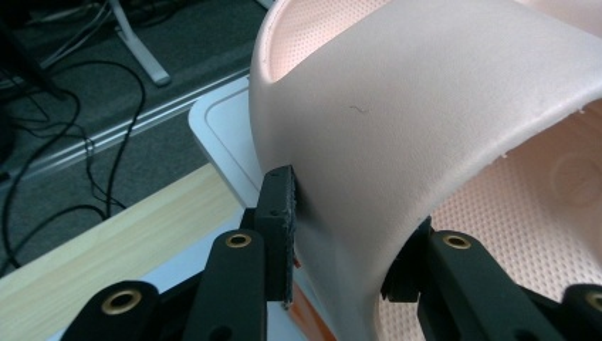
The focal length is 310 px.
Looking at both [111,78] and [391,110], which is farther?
[111,78]

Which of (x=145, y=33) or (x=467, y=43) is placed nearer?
(x=467, y=43)

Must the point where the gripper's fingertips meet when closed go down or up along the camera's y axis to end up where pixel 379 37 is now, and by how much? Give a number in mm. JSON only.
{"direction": "up", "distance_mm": 46}

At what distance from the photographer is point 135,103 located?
1.32 meters

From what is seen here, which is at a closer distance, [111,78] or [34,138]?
[34,138]

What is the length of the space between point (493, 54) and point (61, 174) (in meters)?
1.41

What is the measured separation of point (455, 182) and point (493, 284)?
2.0cm

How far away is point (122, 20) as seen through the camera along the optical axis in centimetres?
140.1

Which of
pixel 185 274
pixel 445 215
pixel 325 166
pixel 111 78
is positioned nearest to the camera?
pixel 325 166

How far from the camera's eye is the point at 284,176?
0.304 ft

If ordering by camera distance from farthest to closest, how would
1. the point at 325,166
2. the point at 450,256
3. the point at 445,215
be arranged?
the point at 445,215 > the point at 325,166 > the point at 450,256

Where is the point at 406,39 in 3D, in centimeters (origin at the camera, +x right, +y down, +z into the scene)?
(2.9, -3.6, 8.4)

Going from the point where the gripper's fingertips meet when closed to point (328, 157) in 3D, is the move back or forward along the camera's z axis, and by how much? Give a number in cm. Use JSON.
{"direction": "back", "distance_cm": 2.7}

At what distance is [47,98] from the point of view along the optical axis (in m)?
1.30

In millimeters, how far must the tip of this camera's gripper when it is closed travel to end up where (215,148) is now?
85

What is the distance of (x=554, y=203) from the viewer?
135 mm

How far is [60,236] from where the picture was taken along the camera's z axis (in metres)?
1.02

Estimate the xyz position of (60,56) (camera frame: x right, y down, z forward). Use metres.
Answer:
(-1.137, -0.541, 1.443)

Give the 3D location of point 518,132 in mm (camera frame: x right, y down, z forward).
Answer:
(41, -7, 58)

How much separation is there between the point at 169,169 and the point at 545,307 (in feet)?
4.03

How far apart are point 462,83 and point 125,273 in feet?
1.17

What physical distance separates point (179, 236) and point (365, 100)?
0.32 meters

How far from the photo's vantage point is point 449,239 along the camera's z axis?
7.2 centimetres

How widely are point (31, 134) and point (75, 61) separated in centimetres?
42.7

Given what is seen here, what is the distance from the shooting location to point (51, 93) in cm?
116.5

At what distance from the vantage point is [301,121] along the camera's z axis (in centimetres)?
9.7

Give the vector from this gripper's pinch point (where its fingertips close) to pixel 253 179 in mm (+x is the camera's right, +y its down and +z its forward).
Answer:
(-35, -3, 49)
